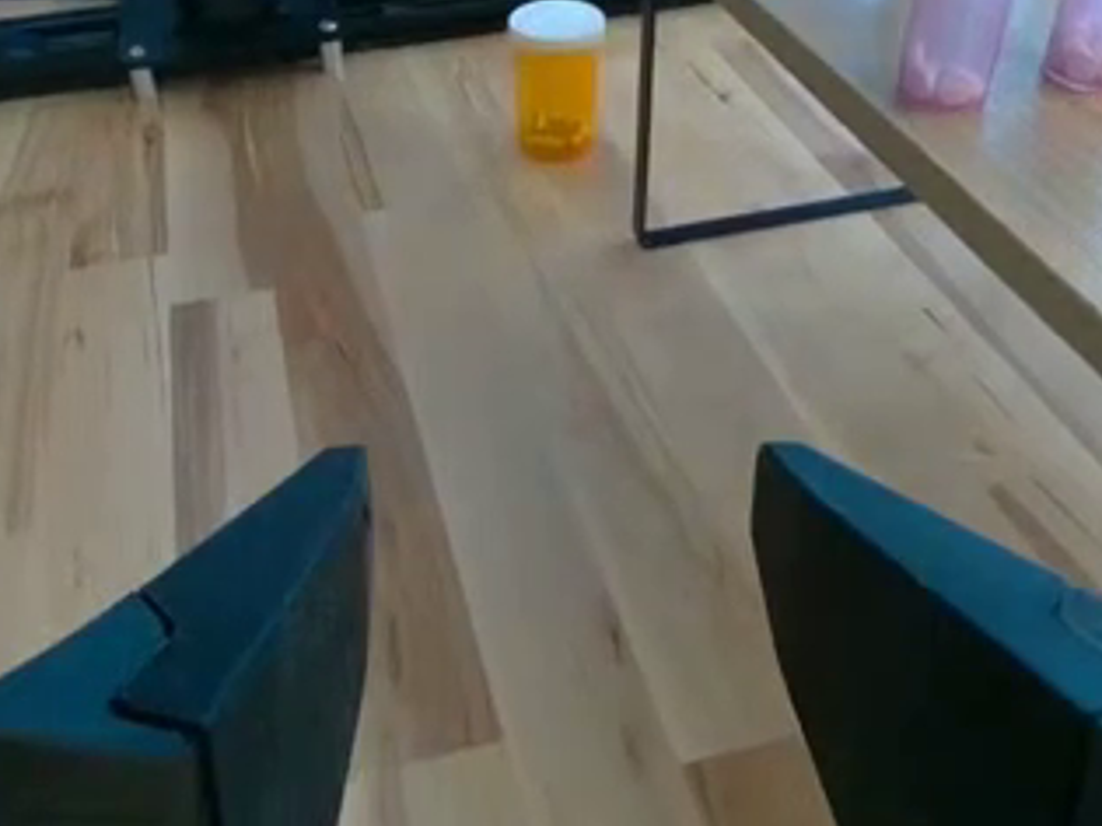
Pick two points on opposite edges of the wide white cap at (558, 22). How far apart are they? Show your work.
Physical size ≈ 4.4 cm
Opposite edges: (509, 22), (603, 22)
Size in the image = 603 − 509 = 94 px
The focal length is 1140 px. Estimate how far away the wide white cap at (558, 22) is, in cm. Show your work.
Distance from the camera = focal length × physical size ÷ size in the image = 1140 × 4.4 ÷ 94 = 53.4 cm
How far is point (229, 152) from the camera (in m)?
0.571
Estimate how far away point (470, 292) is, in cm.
47.3
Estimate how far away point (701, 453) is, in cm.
39.4
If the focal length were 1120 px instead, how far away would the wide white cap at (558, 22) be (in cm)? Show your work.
Distance from the camera = focal length × physical size ÷ size in the image = 1120 × 4.4 ÷ 94 = 52.4 cm
